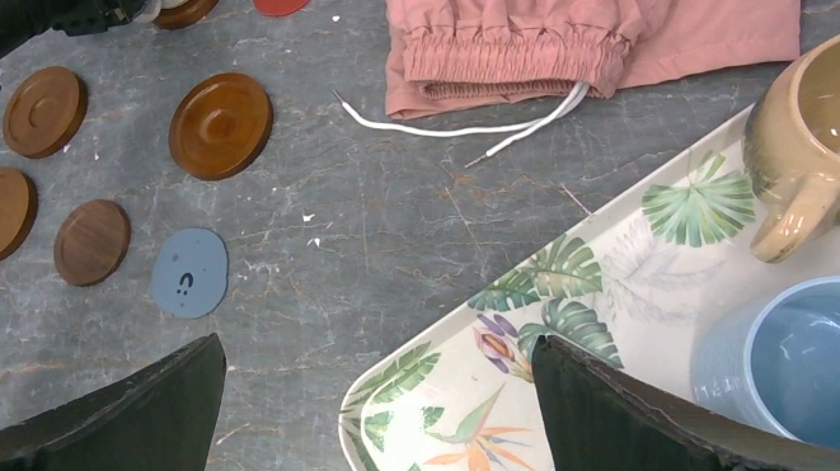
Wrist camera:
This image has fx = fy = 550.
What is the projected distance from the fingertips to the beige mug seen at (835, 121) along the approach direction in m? About 0.211 metres.
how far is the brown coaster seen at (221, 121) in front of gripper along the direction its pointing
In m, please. About 0.371 metres.
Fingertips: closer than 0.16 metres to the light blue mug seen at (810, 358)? No.
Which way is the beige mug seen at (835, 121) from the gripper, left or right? Right.
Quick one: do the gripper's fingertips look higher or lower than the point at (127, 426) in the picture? Higher.
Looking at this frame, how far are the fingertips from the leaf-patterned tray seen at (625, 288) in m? About 0.283 metres.
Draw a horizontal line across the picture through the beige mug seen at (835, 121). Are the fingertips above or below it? Below.
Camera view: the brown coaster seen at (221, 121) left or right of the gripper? Left.
